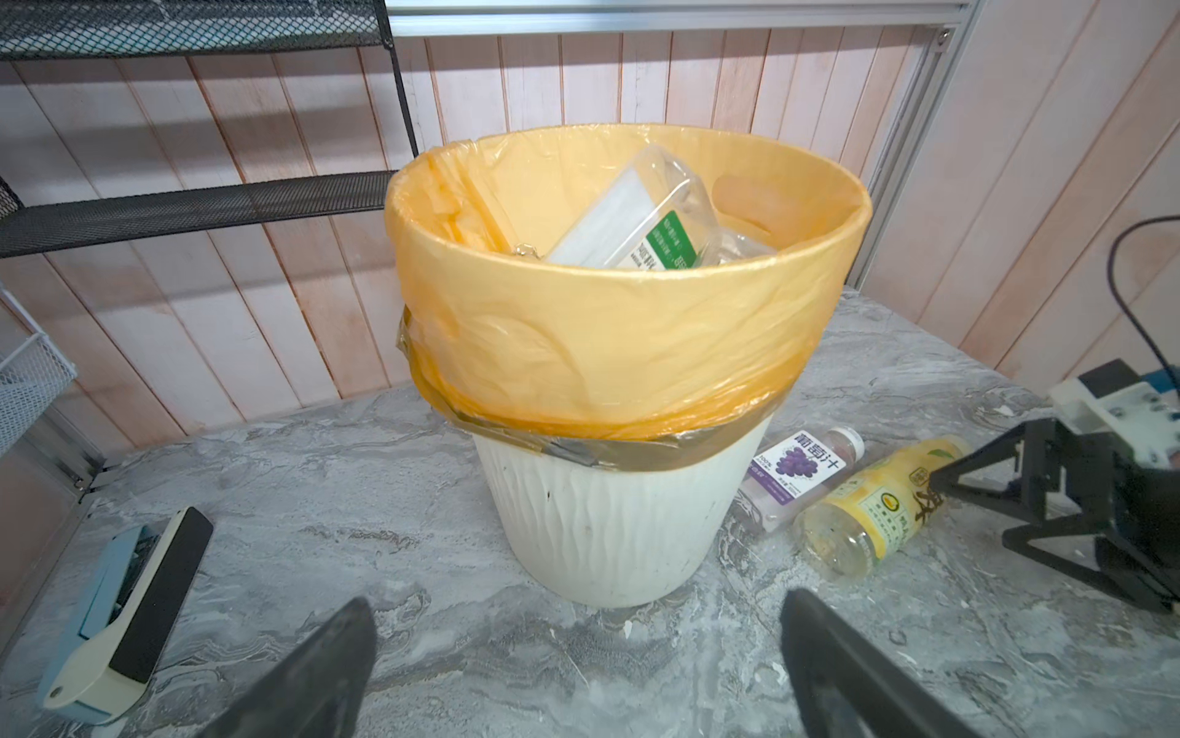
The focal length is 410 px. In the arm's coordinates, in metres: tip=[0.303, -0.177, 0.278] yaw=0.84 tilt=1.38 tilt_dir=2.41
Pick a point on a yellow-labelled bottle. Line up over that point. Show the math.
Yellow-labelled bottle: at (874, 511)
Spot straight below the gripper: below the image
Gap right in the image ≈ 0.249 m
Gap up in the image ≈ 0.167 m
Image right, in the arm's axes = (cos(yaw), sin(yaw)) = (cos(0.84), sin(0.84)) = (0.667, 0.745)
Image up, in the arm's axes = (-sin(yaw), cos(yaw)) = (-0.745, 0.667)
Move = gap right × image right + gap up × image up = 0.249 × (0.667, 0.745) + 0.167 × (-0.745, 0.667) = (0.042, 0.297) m
Goal = tip + move = (0.303, -0.177) + (0.042, 0.297) = (0.345, 0.120) m
Length of the move = √(0.042² + 0.297²) = 0.300 m
Lined up before moving (within 0.02 m)? 0.300 ≥ 0.02, so no
